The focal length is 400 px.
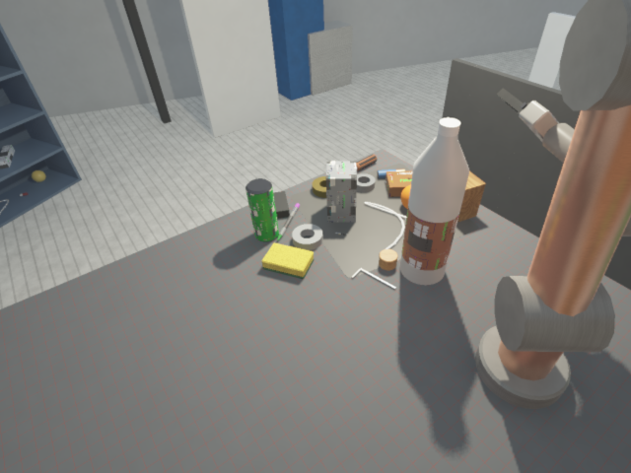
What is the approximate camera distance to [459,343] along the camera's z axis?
0.651 metres

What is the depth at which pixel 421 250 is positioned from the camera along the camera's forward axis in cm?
69.7

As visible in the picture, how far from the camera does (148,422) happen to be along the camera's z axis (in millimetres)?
584

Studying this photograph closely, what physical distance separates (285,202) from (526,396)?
2.023 feet

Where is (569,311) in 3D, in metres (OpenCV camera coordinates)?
(0.306, 0.091, 0.464)

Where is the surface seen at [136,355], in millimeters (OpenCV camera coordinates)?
(-296, 197, 669)

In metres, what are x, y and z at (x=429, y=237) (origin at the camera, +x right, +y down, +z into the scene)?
(0.196, 0.002, 0.672)

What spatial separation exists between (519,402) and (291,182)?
185.5 centimetres

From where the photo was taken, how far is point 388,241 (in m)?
0.846

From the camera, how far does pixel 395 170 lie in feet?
3.334

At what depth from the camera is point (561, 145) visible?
534 millimetres

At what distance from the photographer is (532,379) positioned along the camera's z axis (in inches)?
21.97

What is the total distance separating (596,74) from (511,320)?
1.010ft

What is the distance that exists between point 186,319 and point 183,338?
0.040 meters

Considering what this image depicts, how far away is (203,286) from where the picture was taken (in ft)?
2.550

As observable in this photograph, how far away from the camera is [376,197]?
968 mm

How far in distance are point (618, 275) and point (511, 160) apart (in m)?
0.406

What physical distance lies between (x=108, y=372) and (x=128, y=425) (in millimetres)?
104
